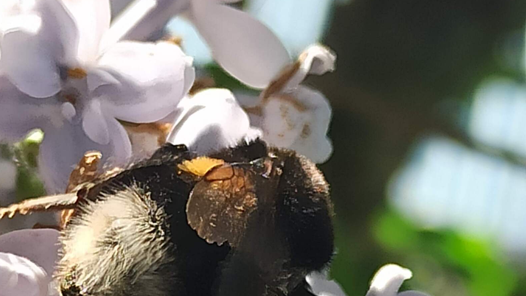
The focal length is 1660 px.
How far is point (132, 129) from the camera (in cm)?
12.7
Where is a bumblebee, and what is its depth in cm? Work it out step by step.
Pixel: (191, 253)
Edges: (57, 275), (331, 231)
Apparent size = sqrt((331 - 57)^2 + (275 - 231)^2) = 278 px
Physical size: about 1.8 cm
Distance from the camera = focal length * physical size / apparent size = 1660 * 1.8 / 278 = 10.7 cm
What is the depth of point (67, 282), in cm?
11.0
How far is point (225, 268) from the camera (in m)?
0.108
